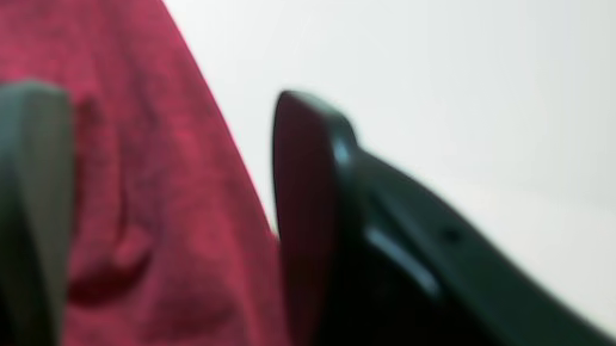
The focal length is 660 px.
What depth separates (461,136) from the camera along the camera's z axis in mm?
269

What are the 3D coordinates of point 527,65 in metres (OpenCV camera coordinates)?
(0.086, -0.044, 0.293)

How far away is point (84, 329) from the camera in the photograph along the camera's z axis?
0.19 meters

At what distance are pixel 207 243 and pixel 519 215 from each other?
4.88 inches

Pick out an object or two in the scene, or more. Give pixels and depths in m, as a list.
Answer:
- t-shirt [119, 253]: 0.203 m

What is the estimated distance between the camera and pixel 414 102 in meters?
0.27

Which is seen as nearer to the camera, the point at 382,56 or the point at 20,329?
the point at 20,329

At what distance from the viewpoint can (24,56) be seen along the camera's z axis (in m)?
0.21

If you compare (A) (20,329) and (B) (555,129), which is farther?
(B) (555,129)

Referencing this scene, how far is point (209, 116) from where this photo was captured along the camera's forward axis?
8.96 inches

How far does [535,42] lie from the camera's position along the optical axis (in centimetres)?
29.8

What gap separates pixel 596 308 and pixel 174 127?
0.17m

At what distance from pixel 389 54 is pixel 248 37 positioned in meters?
0.06

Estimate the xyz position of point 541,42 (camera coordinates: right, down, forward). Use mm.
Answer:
(93, -54, 300)

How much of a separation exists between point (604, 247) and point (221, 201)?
0.15 meters

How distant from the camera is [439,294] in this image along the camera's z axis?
0.07m

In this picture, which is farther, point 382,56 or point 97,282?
point 382,56

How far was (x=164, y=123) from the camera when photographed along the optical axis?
0.22 metres
